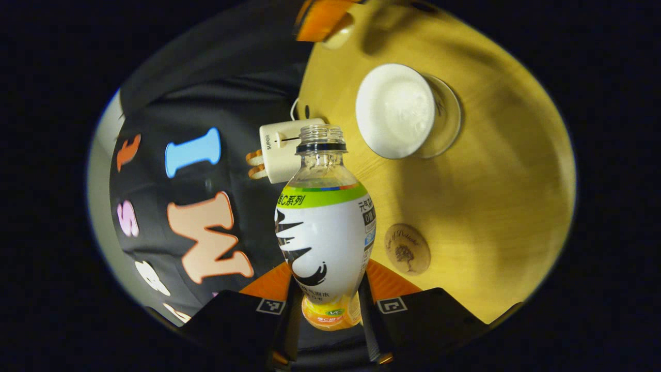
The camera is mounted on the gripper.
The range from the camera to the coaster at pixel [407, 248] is 0.26 metres.
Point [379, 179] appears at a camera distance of 0.29 metres.
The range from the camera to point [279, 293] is 0.07 metres.
